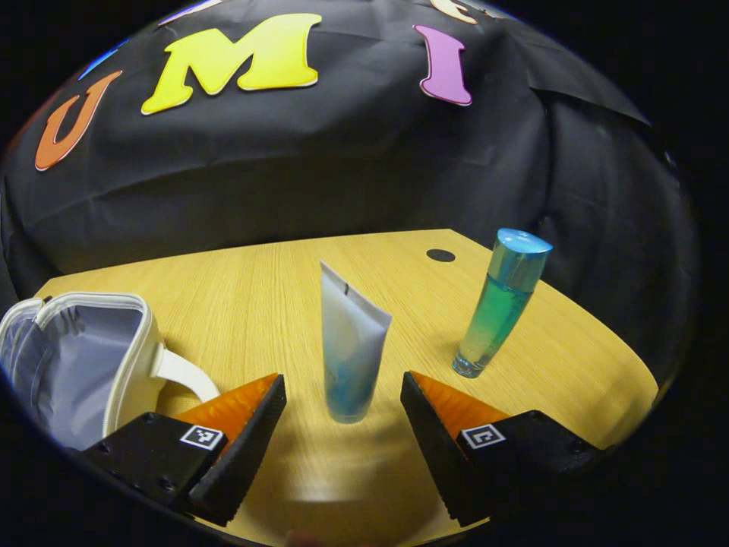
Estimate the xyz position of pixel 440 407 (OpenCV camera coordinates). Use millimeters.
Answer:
(38, 73, 96)

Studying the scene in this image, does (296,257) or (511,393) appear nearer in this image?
(511,393)

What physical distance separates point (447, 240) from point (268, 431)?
48.6cm

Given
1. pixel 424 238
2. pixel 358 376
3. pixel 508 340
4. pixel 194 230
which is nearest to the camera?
pixel 358 376

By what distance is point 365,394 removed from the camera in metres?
0.121

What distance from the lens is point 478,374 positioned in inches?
6.98

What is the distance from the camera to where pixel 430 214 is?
0.539 metres

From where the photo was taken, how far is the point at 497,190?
1.790 feet

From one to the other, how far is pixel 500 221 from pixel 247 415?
72.6 cm

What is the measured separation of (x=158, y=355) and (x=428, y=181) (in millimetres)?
562

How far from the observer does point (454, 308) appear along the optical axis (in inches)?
10.74

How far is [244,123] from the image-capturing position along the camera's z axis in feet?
0.979

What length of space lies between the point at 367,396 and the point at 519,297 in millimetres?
118

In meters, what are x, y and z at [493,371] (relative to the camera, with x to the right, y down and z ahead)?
(0.122, 0.102, 0.186)

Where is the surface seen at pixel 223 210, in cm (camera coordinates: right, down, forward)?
(-25.3, -13.0, 37.0)

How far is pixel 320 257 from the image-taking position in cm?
38.3

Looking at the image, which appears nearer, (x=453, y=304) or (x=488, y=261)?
(x=453, y=304)

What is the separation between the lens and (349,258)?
0.380 m

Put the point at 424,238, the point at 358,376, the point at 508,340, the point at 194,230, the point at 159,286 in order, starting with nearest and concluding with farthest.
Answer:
the point at 358,376 < the point at 508,340 < the point at 159,286 < the point at 194,230 < the point at 424,238

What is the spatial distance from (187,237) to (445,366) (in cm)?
47.3

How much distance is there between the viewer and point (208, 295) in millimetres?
267

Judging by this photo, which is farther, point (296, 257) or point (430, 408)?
point (296, 257)

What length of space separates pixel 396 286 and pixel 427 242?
195mm
